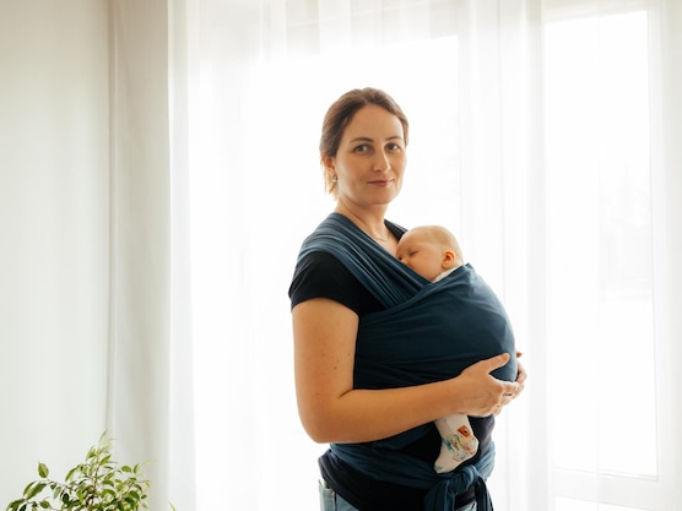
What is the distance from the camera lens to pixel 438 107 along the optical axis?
187cm

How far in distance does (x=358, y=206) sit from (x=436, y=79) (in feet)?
2.40

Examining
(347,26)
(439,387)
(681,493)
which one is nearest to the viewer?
(439,387)

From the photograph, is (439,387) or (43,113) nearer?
(439,387)

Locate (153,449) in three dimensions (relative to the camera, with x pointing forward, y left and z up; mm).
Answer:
(2201, 651, -675)

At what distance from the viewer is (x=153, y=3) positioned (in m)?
2.21

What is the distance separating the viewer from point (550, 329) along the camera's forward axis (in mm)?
1730

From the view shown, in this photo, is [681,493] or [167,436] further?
[167,436]

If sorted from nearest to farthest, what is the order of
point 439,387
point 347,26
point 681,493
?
1. point 439,387
2. point 681,493
3. point 347,26

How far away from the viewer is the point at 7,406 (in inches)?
74.6

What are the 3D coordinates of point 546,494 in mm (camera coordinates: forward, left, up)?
(1729, -562, -654)

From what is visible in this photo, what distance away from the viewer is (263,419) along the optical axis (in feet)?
6.82

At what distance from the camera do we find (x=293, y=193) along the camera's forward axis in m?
2.05

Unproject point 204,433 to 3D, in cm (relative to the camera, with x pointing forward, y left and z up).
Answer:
(218, 47, -61)

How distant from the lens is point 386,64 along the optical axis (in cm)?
191

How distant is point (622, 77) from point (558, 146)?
0.24 metres

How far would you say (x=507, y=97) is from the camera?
178 cm

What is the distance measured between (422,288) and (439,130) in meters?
0.81

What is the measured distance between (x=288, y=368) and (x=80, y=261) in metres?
0.80

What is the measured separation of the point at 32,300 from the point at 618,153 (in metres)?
1.78

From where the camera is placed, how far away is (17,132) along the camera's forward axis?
194cm

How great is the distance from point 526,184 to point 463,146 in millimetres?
210

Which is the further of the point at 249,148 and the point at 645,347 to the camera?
the point at 249,148
